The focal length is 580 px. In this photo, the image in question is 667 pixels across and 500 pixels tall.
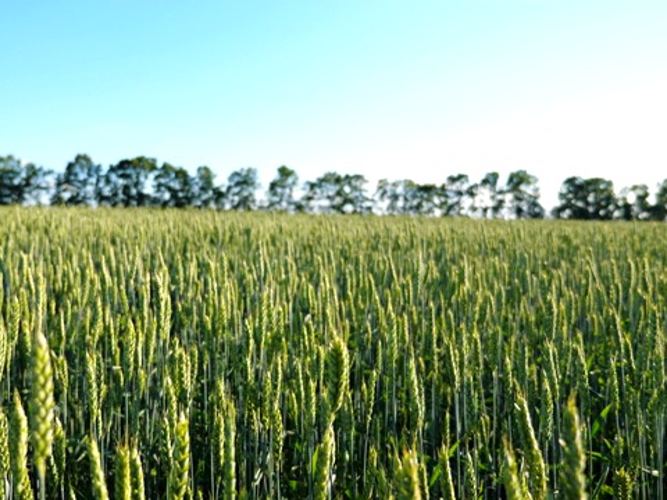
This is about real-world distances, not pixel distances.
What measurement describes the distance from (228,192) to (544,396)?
49.2m

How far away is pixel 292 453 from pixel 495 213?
54.6 metres

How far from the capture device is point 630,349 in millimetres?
1770

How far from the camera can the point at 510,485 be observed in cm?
67

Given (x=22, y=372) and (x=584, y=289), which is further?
(x=584, y=289)

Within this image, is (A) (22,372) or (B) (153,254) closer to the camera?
(A) (22,372)

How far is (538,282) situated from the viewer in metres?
3.67

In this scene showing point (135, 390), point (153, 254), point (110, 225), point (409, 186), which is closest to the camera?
point (135, 390)

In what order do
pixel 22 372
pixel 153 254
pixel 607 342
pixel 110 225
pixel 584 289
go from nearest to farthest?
1. pixel 22 372
2. pixel 607 342
3. pixel 584 289
4. pixel 153 254
5. pixel 110 225

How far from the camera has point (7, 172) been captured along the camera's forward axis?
46.8m

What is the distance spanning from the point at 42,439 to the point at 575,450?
0.61 meters

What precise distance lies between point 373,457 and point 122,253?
11.0ft

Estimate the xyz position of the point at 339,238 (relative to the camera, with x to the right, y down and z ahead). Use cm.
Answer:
(7, -14, 678)

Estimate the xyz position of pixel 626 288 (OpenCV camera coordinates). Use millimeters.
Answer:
(2230, 292, 4468)

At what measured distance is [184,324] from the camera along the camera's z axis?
2535mm

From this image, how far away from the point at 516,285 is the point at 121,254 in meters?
2.67

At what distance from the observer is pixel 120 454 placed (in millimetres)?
687

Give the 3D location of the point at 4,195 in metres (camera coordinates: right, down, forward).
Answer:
(-25.84, -4.31, 44.98)

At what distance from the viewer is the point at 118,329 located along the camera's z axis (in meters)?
2.40

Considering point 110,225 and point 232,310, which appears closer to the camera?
point 232,310

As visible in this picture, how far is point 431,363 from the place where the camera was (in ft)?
8.67

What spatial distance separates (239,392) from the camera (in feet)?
6.55

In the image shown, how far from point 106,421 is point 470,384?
3.79 feet
